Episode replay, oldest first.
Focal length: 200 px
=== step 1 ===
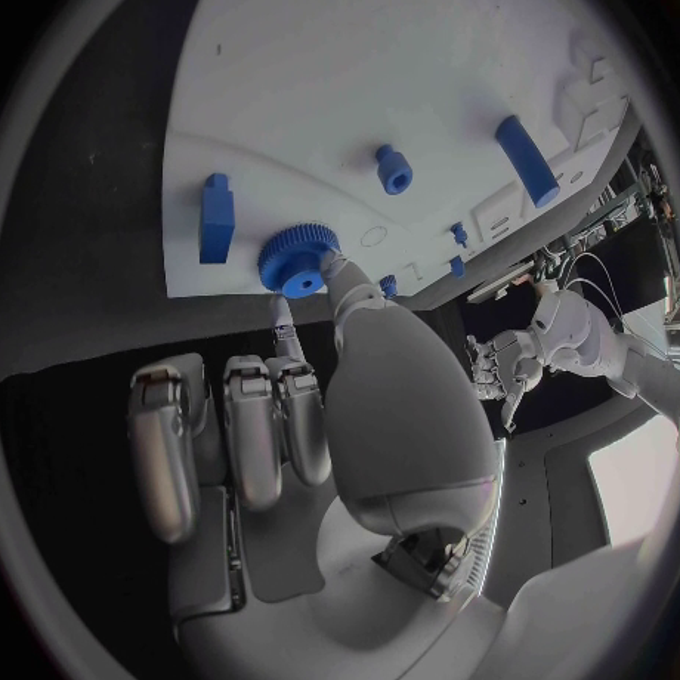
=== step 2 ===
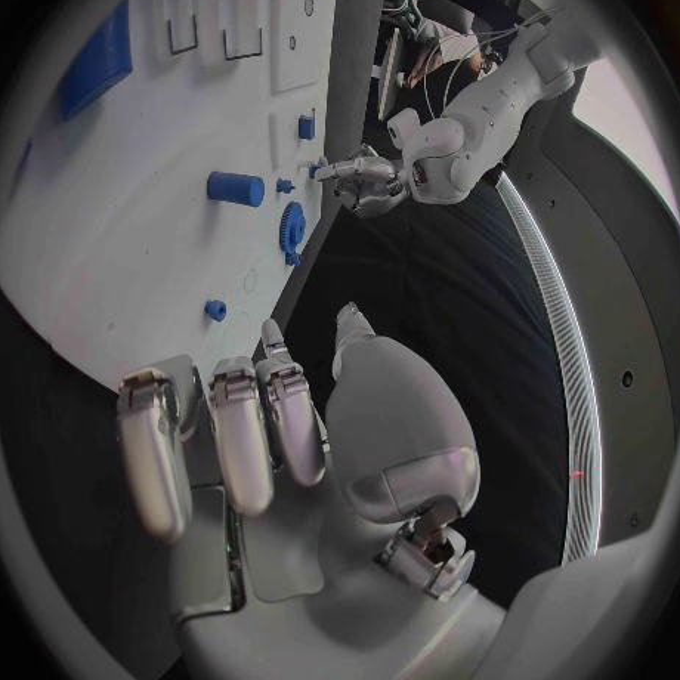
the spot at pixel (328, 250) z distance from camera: 0.90 m
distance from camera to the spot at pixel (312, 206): 0.34 m
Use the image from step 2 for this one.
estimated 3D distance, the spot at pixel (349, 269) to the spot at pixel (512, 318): 1.06 m
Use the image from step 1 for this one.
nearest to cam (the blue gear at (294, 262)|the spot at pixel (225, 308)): The blue gear at (294, 262)
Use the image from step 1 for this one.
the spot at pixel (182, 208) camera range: 0.07 m
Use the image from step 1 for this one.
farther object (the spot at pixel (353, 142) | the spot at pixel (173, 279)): The spot at pixel (173, 279)
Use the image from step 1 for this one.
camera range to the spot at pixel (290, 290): 0.14 m
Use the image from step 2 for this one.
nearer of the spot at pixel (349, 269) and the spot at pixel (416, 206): The spot at pixel (349, 269)
